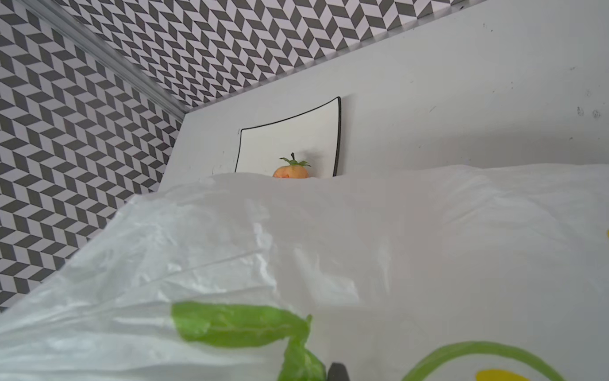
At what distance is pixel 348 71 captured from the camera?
0.50m

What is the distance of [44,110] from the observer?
0.61 meters

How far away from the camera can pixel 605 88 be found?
0.961 feet

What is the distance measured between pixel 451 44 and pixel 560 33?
116 millimetres

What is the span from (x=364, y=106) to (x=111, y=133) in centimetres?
60.7

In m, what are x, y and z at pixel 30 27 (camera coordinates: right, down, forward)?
(-0.529, -0.291, 0.602)

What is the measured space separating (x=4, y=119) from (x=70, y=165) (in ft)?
0.39

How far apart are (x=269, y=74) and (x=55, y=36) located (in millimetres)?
442

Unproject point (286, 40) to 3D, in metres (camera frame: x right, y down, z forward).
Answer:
(-0.031, -0.251, 0.555)

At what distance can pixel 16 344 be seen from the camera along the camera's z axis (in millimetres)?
75

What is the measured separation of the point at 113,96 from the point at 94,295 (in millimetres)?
784

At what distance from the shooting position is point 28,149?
588 mm

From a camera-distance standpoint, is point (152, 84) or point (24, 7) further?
point (152, 84)

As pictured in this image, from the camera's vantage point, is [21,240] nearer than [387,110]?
No

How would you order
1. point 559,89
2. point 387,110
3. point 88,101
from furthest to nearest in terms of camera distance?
point 88,101 → point 387,110 → point 559,89

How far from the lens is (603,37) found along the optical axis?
1.034 feet

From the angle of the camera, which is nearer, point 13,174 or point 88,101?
point 13,174

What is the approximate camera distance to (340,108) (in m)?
0.48

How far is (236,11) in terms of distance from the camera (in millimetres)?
530

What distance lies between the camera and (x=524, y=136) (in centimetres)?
31.4

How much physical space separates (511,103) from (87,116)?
2.601ft

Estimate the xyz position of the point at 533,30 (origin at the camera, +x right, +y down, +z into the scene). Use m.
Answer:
(0.270, -0.176, 0.362)

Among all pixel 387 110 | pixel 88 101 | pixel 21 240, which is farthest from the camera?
pixel 88 101
